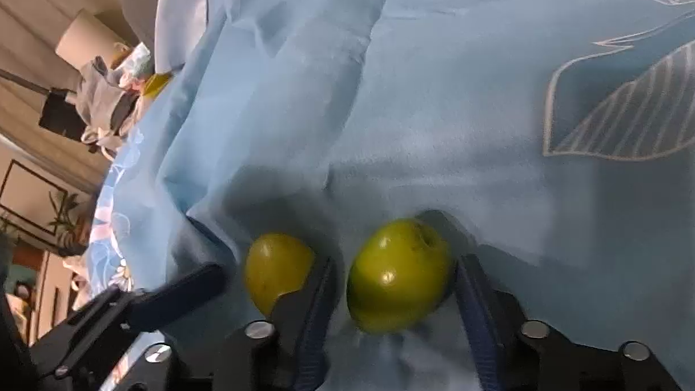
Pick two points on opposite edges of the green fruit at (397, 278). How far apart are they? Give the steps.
Real size ≈ 3.1 cm
Opposite edges: (364, 245), (429, 311)
Size in the image = √((429 - 364)² + (311 - 245)²) = 93 px
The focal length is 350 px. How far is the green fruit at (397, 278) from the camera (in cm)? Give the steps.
Depth = focal length × real size / size in the image = 350 × 3.1 / 93 = 11.7 cm
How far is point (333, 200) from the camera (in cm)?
14.1
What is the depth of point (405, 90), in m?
0.154
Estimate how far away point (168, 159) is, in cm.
26.3
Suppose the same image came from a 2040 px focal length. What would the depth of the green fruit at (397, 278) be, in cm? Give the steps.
Depth = focal length × real size / size in the image = 2040 × 3.1 / 93 = 68.0 cm
